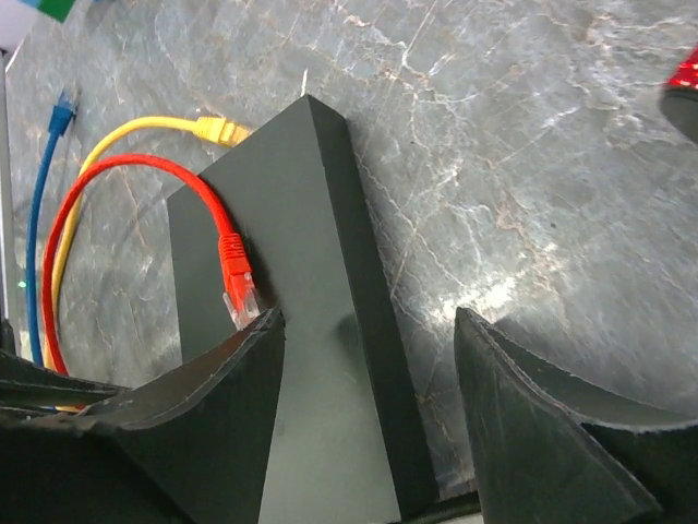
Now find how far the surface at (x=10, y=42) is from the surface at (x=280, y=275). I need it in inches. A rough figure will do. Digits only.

24

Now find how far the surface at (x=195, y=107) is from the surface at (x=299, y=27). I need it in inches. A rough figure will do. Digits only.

3

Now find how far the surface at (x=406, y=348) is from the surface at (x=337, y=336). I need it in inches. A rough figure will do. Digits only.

1

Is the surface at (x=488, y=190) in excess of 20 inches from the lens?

no

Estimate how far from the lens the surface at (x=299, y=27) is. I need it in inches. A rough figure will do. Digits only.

9

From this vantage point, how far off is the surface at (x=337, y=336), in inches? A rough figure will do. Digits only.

6

